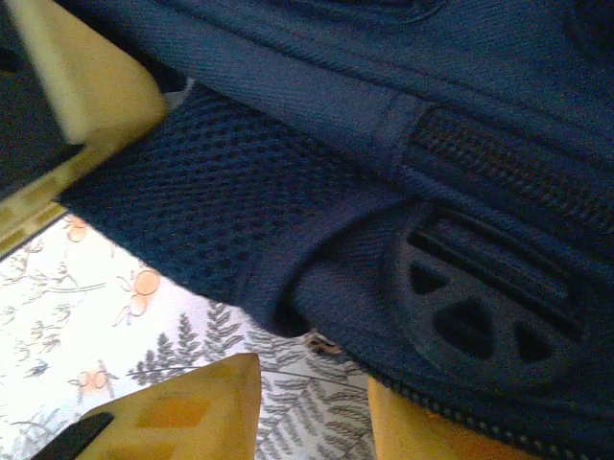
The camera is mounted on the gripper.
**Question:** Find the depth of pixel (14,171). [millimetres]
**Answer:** The camera is 65 millimetres from pixel (14,171).

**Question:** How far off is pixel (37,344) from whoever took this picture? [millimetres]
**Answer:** 171 millimetres from the camera.

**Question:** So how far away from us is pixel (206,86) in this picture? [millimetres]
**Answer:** The camera is 91 millimetres from pixel (206,86).

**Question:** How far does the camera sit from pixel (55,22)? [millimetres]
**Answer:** It's roughly 75 millimetres from the lens.

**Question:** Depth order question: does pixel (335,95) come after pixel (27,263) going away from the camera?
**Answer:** No

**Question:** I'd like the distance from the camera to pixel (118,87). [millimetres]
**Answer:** Roughly 86 millimetres.

